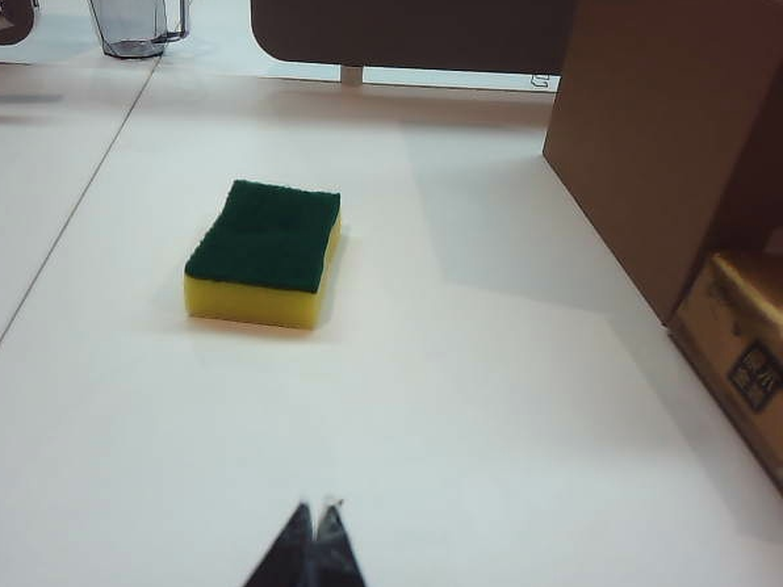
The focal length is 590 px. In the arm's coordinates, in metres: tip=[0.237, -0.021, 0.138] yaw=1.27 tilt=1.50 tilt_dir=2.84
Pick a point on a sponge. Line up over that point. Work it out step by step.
Sponge: at (255, 269)
Where the gripper would land: below the image
Error right in the image ≈ -0.052 m
Error up in the image ≈ 0.209 m
Image right, in the arm's axes = (cos(yaw), sin(yaw)) = (cos(1.27), sin(1.27)) = (0.296, 0.955)
Image up, in the arm's axes = (-sin(yaw), cos(yaw)) = (-0.955, 0.296)
Move = error right × image right + error up × image up = -0.052 × (0.296, 0.955) + 0.209 × (-0.955, 0.296) = (-0.215, 0.012) m
New position = tip + move = (0.237, -0.021) + (-0.215, 0.012) = (0.022, -0.009) m
Length of the move = √((-0.215)² + 0.012²) = 0.215 m
Lined up already (within 0.02 m)? 0.215 ≥ 0.02, so no
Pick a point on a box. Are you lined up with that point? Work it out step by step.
Box: at (665, 138)
Where the gripper would land: below the image
Error right in the image ≈ 0.174 m
Error up in the image ≈ 0.281 m
Image right, in the arm's axes = (cos(yaw), sin(yaw)) = (cos(1.27), sin(1.27)) = (0.296, 0.955)
Image up, in the arm's axes = (-sin(yaw), cos(yaw)) = (-0.955, 0.296)
Move = error right × image right + error up × image up = 0.174 × (0.296, 0.955) + 0.281 × (-0.955, 0.296) = (-0.217, 0.249) m
New position = tip + move = (0.237, -0.021) + (-0.217, 0.249) = (0.020, 0.228) m
Length of the move = √((-0.217)² + 0.249²) = 0.330 m
Lined up (within 0.02 m)? 0.330 ≥ 0.02, so no
